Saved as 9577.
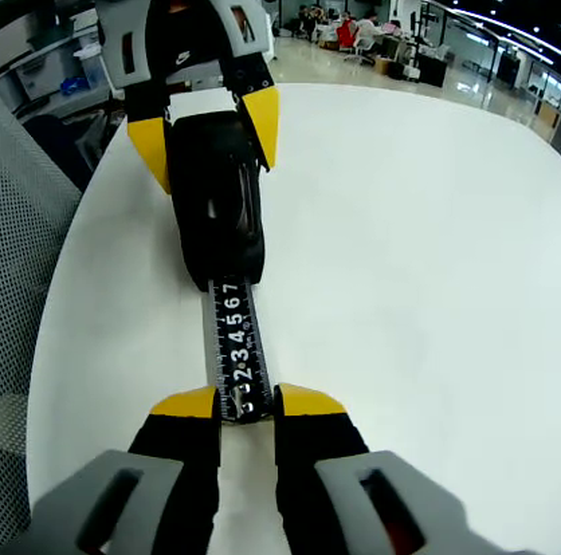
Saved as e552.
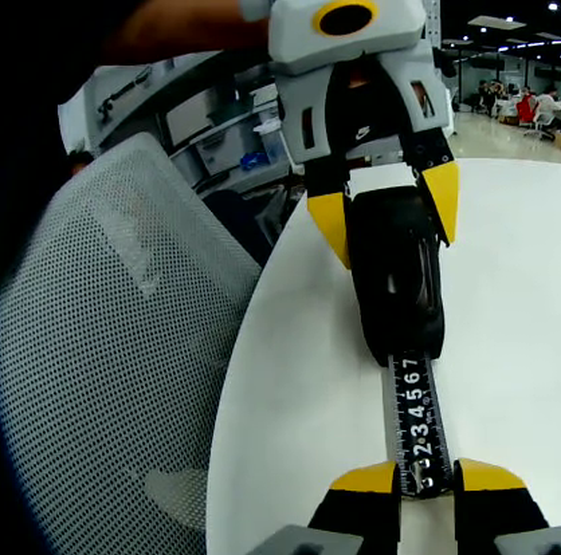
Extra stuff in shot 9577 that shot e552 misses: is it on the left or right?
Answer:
right
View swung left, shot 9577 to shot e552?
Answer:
yes
